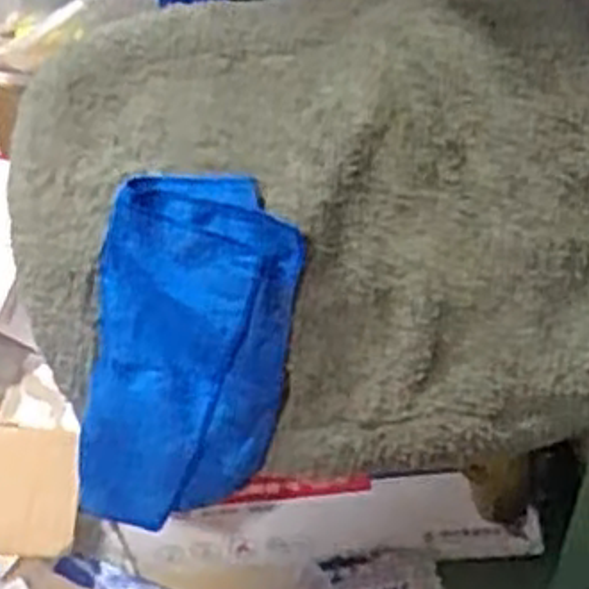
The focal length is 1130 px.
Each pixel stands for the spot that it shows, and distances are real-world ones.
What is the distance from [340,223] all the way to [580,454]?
32.2 centimetres

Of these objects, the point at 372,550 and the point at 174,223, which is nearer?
the point at 174,223

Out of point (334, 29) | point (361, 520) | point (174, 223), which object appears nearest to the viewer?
point (174, 223)

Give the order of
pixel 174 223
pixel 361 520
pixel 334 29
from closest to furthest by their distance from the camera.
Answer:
pixel 174 223
pixel 334 29
pixel 361 520

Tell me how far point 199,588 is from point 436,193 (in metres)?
0.487

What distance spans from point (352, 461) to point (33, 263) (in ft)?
1.066

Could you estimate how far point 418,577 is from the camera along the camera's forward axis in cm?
112.2

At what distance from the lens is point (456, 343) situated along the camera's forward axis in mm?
962

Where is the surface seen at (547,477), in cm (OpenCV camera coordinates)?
(23.6, 17.1, 105.6)

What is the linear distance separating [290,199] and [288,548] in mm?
403

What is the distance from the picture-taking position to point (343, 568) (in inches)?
45.07

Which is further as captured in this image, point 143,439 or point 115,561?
point 115,561

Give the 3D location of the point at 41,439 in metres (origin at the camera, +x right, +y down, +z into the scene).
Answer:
(-0.254, 0.146, 1.156)

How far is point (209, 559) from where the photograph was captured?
1164mm

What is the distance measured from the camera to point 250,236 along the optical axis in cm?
90.9

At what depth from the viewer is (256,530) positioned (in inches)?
44.95

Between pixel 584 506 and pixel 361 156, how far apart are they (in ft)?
1.239

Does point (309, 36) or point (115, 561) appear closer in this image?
point (309, 36)

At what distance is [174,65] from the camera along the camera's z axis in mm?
966

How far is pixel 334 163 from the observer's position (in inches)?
36.90

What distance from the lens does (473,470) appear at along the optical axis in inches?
40.41

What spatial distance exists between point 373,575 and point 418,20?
546mm

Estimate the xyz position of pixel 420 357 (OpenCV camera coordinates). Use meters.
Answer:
(0.108, 0.054, 0.965)
